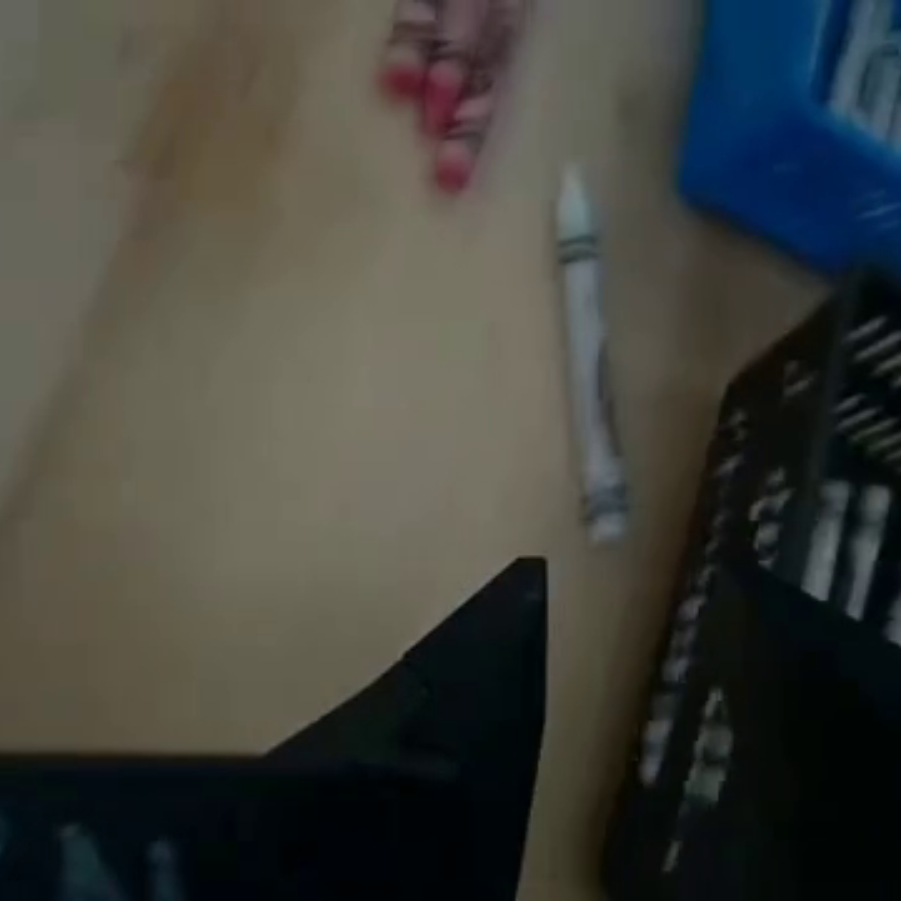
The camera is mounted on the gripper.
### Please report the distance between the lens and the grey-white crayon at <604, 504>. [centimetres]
18.8

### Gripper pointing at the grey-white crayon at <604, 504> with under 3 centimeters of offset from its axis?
yes

